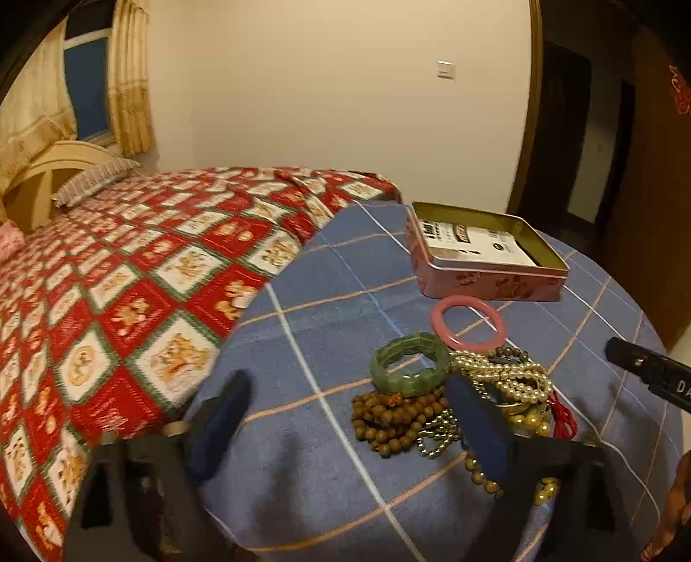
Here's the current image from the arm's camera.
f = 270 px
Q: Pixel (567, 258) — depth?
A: Approx. 34.7 cm
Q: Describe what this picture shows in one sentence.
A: A gripper reaches over a cloth-covered table holding bangles, beaded jewellery and an open tin, beside a bed with a patterned cover.
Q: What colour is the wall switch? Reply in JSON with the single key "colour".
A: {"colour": "white"}
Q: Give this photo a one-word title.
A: Jewellery
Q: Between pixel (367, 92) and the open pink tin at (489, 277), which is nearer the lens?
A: The open pink tin at (489, 277)
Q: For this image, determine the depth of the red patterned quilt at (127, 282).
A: Approx. 27.3 cm
